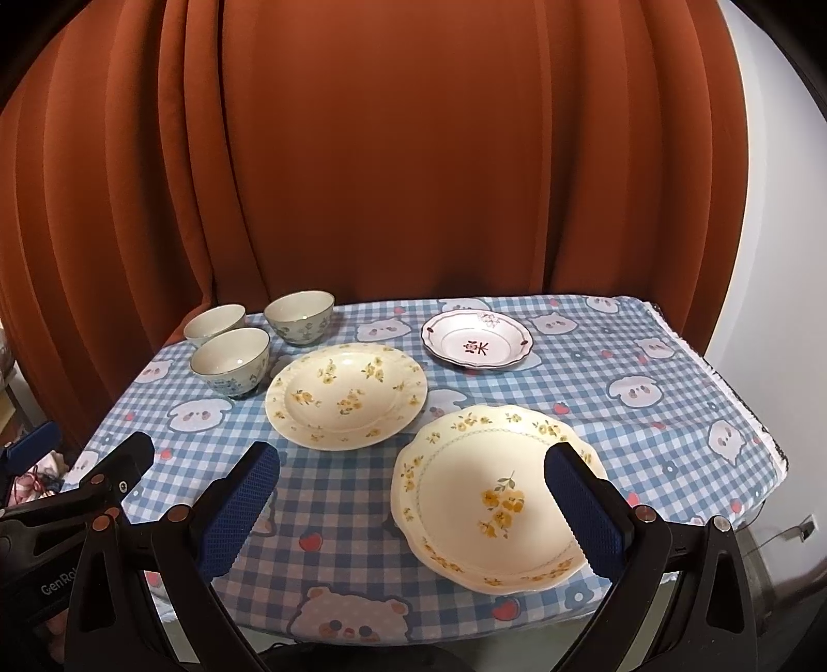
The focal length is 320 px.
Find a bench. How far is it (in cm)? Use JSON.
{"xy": [594, 371], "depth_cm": 45.7}
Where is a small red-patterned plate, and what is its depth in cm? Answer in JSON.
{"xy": [477, 346], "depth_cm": 51.5}
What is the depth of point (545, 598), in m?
0.196
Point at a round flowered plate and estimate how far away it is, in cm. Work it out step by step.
Location: (346, 395)
Endpoints: (264, 406), (427, 388)
Size in the image = √((427 − 264)² + (406 − 388)²) = 164 px
Real size ≈ 20.4 cm
Distance from the camera = focal length × real size / size in the image = 320 × 20.4 / 164 = 39.8 cm
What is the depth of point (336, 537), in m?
0.259
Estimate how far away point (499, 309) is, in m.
0.639
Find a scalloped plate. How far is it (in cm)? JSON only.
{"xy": [495, 490], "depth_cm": 29.2}
